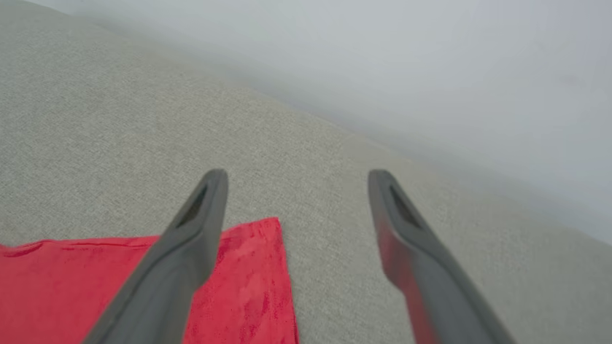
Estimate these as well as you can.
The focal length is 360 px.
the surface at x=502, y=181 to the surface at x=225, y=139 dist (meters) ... 0.437
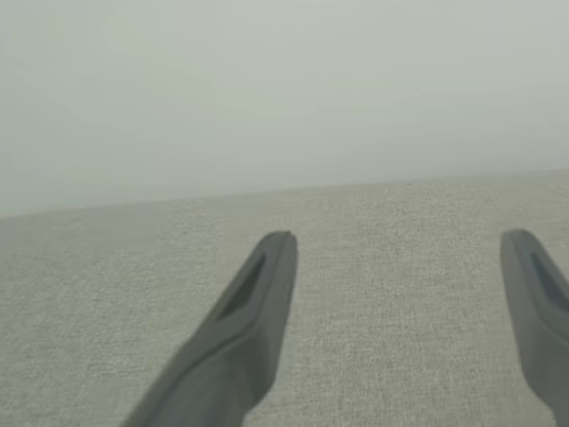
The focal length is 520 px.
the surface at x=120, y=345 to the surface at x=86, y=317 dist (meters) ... 0.041
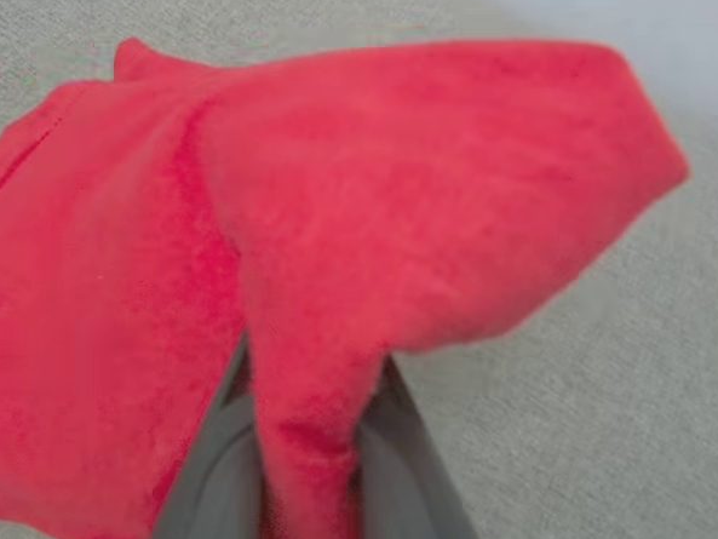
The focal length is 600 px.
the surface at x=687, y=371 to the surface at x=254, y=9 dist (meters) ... 0.265
